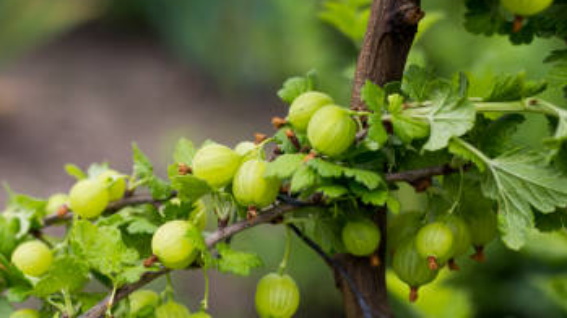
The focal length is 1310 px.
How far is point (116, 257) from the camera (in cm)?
49.3
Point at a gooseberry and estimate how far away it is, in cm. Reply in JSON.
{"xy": [411, 268], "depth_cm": 51.6}
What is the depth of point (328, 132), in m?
0.479
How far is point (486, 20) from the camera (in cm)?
48.8
